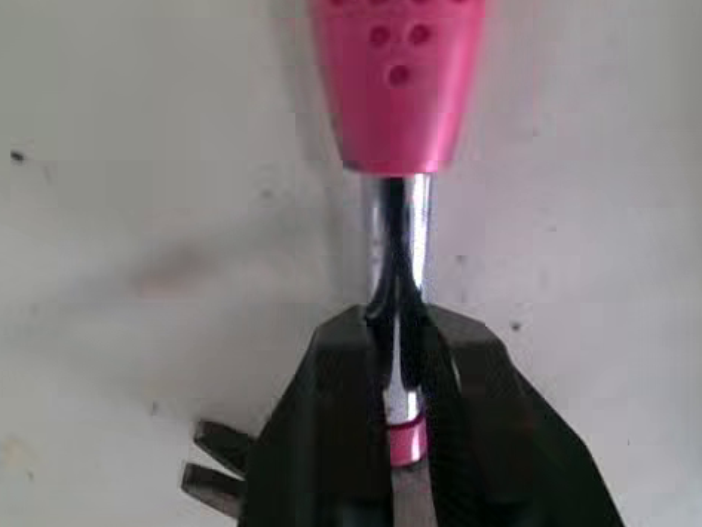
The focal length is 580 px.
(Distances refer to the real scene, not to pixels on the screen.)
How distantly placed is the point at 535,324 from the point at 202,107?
65 mm

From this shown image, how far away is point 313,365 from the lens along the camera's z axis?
75mm

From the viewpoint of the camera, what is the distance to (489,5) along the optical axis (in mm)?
76

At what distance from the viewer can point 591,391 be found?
0.352ft

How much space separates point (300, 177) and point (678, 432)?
88 mm

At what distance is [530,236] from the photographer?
0.095 metres

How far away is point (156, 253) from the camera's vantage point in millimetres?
93

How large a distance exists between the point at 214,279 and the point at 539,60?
0.193 ft

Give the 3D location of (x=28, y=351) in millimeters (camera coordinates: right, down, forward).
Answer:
(-56, 15, 100)

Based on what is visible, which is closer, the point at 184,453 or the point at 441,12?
the point at 441,12

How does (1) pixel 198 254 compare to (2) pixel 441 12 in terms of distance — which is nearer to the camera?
(2) pixel 441 12

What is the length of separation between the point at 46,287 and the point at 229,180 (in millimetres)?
37

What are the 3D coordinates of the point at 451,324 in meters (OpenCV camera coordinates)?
(0.015, 0.009, 0.088)

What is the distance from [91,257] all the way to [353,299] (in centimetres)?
4.3

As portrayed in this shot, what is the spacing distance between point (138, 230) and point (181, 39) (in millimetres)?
30

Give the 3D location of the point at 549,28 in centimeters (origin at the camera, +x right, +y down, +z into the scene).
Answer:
(2.7, -3.2, 7.9)

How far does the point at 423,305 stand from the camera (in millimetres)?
96

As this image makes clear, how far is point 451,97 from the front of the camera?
0.076 metres

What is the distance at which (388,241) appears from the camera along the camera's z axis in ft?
0.298

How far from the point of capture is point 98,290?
3.76 inches

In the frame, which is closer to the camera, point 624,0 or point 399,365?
point 624,0
